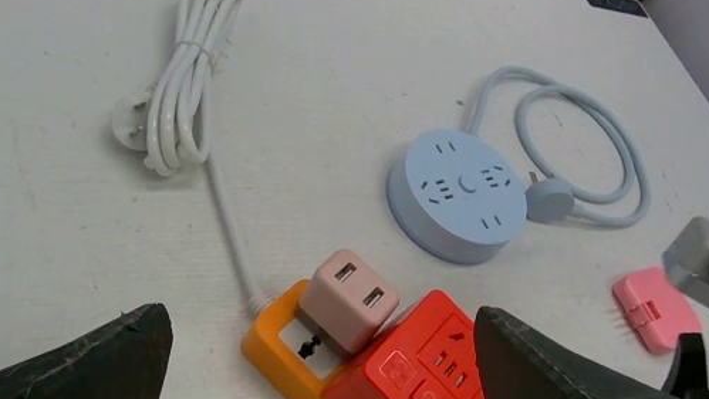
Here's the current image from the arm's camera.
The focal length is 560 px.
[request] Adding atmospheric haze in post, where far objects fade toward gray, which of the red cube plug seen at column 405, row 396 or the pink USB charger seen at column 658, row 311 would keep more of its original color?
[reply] the red cube plug
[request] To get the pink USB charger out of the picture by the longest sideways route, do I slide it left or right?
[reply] left
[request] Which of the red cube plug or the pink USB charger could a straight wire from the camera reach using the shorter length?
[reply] the red cube plug
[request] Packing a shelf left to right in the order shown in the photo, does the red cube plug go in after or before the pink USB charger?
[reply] before
